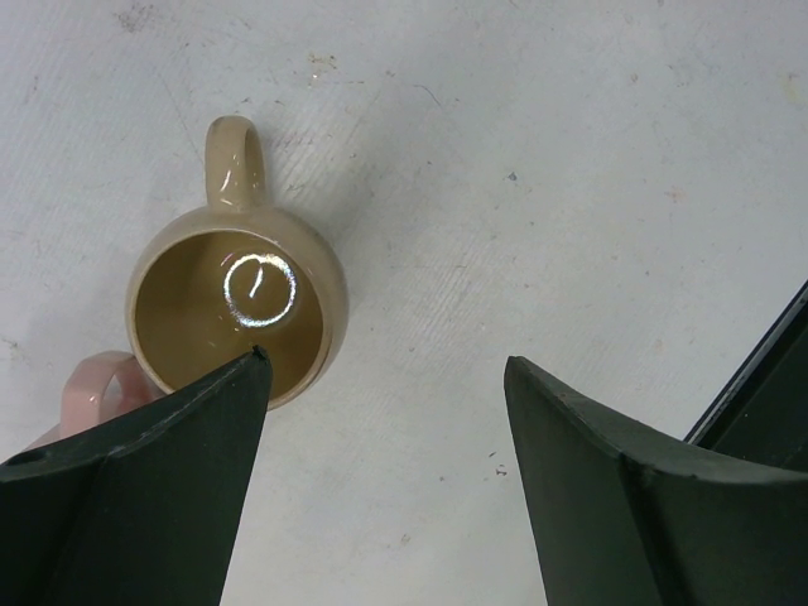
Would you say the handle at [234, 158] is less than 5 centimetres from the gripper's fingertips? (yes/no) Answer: No.
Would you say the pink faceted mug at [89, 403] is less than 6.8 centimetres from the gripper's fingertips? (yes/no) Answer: No.
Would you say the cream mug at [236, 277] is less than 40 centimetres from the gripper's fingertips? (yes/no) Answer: Yes.
